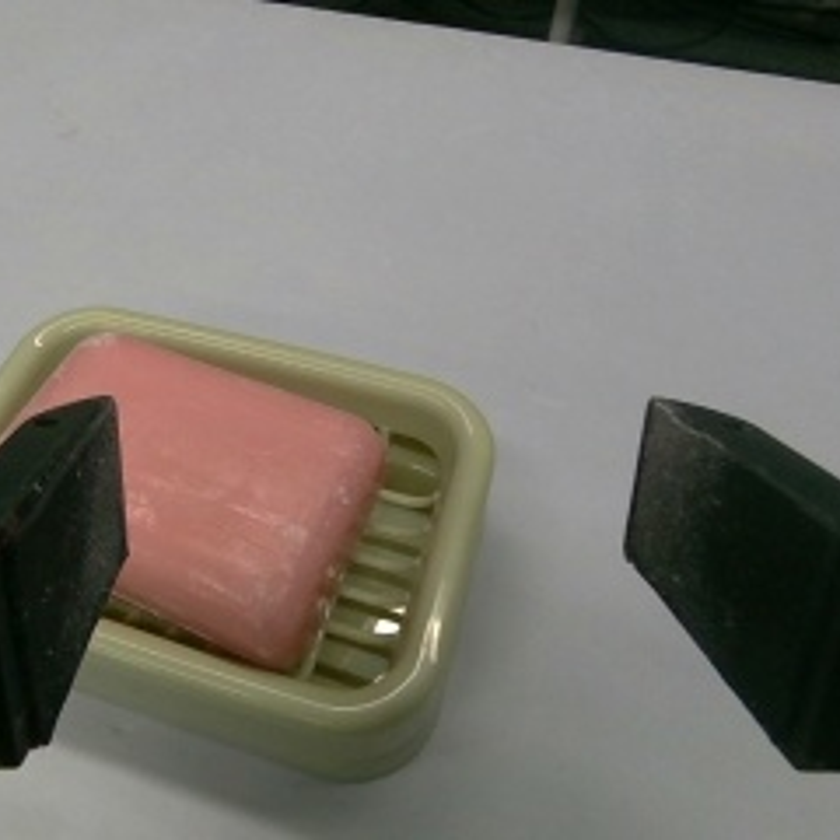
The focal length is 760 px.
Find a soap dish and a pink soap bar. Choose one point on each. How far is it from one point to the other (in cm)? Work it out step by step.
Soap dish: at (337, 719), depth ~ 13.7 cm
Pink soap bar: at (250, 463), depth ~ 15.4 cm
Offset across the image ~ 4.8 cm
Depth offset = 15.4 - 13.7 = 1.7 cm
Distance = sqrt(offset across the image**2 + depth offset**2) = sqrt(4.8**2 + 1.7**2) = 5.1 cm
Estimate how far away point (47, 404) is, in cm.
16.5
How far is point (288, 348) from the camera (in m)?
0.189
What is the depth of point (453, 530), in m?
0.157
